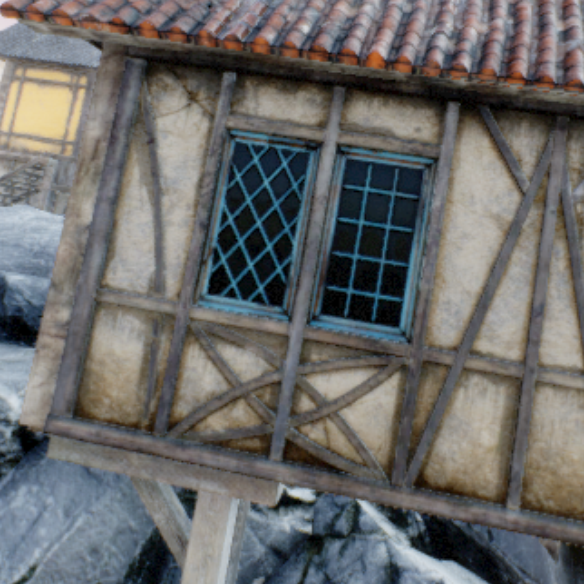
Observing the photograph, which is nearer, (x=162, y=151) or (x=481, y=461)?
(x=481, y=461)

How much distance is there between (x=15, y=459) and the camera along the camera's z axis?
5887mm

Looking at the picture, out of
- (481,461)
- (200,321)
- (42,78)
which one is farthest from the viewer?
(42,78)

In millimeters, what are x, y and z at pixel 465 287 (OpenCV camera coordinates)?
(1242, -44, 4079)

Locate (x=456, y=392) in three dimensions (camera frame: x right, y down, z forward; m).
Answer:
(1.16, 0.68, 4.13)

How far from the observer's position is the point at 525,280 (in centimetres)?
399

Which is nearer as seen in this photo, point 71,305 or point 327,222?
point 327,222

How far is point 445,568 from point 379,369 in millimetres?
3955

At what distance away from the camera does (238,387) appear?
4420 millimetres

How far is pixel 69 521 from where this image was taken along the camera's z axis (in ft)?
18.9

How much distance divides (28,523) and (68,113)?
14895 mm

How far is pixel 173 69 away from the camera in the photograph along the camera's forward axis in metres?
4.45

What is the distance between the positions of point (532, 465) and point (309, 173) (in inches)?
101

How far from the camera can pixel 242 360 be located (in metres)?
4.43

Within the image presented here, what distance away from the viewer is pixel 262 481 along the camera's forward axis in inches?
181

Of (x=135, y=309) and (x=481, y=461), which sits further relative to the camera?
(x=135, y=309)

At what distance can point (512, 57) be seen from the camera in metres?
3.69

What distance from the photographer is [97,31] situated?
4187 mm

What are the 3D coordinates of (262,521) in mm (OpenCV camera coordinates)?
(-290, 2559, 7325)

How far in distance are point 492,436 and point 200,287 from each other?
2332mm

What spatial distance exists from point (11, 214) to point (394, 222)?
230 inches

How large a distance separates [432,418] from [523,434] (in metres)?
0.62

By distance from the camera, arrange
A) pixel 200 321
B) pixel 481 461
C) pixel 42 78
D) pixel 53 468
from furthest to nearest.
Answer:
pixel 42 78 > pixel 53 468 > pixel 200 321 > pixel 481 461
